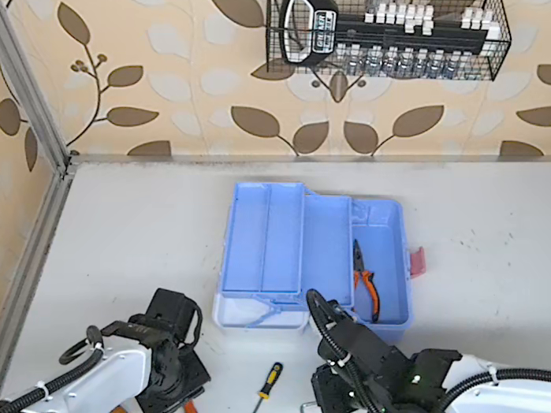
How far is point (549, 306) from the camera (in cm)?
100.8
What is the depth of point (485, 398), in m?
0.56
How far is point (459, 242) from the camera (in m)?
1.09
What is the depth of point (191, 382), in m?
0.82
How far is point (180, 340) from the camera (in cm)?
76.5
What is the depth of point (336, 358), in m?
0.64
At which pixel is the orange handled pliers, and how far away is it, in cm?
(360, 275), 103.2 cm
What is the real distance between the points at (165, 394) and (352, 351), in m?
0.28
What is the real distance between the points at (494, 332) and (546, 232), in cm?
25.4
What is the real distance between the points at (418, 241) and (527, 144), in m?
0.36
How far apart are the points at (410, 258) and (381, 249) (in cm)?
9.6
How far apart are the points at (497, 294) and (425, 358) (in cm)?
44.1
